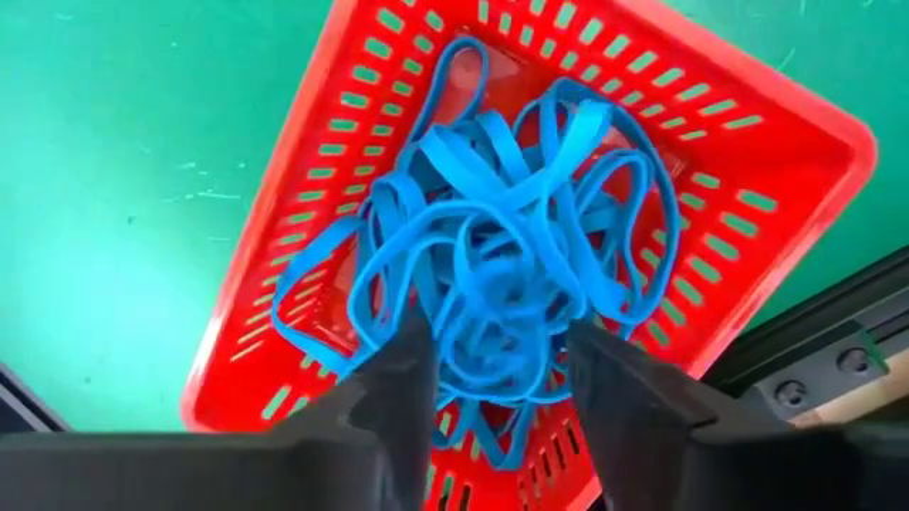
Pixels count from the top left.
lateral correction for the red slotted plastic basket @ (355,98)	Left.
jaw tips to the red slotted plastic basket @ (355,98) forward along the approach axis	2.1 cm.
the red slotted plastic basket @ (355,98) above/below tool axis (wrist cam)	Up by 5.3 cm.
